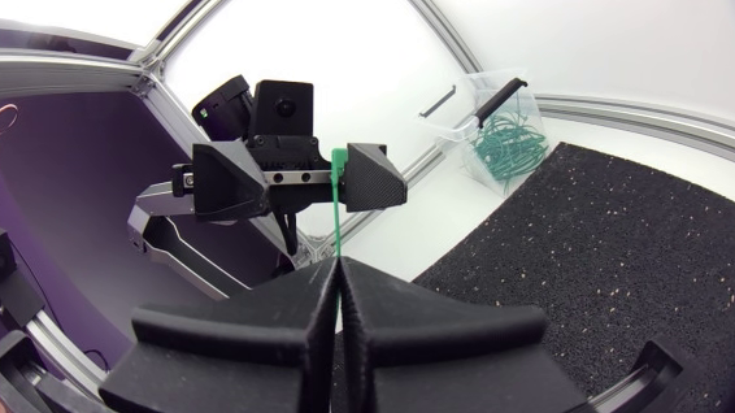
Q: which of pixel [481, 9] and pixel [338, 372] does the camera see from farther away
A: pixel [481, 9]
Q: I need the depth offset of pixel [155, 108] relative to pixel [129, 18], please. Report lengths in m.
A: 0.227
Q: Say how far pixel [566, 81] is from pixel [517, 198]. Report lengths in m.
A: 0.298
Q: please estimate depth for pixel [566, 81]
Report lengths in m.
A: 0.483
